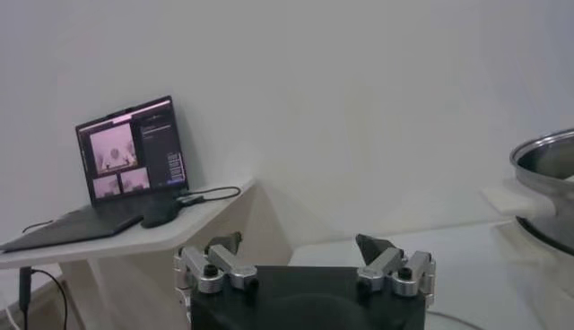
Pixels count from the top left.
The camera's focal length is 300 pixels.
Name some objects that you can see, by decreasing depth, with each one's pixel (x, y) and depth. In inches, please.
black laptop: [133, 161], 32.1 in
metal cooking pot: [543, 164], 15.4 in
black cable: [530, 228], 13.1 in

